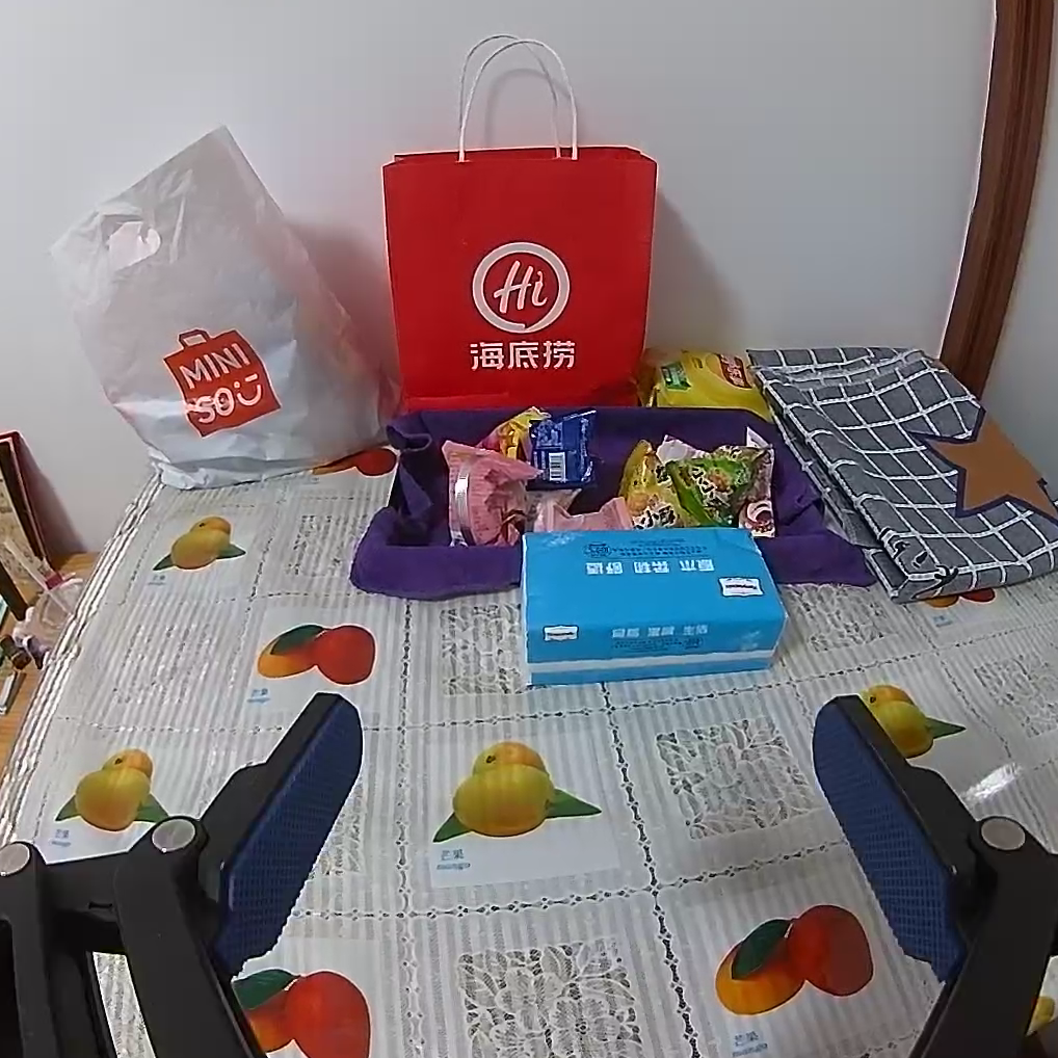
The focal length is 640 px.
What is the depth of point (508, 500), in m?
0.44
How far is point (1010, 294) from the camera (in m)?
0.64
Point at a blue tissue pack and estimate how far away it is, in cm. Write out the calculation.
Position in the image: (612, 603)
Opposite edges: (524, 610), (778, 596)
Apparent size = √((778 − 524)² + (610 − 596)²) = 254 px
Physical size ≈ 15.1 cm
Depth = focal length × physical size ÷ apparent size = 640 × 15.1 ÷ 254 = 38.0 cm
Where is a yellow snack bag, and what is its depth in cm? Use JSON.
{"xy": [670, 377], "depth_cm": 63.2}
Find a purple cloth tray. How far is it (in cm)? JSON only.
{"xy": [404, 555], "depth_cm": 42.5}
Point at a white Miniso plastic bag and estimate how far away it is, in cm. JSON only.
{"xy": [214, 335], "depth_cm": 44.5}
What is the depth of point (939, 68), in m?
0.52
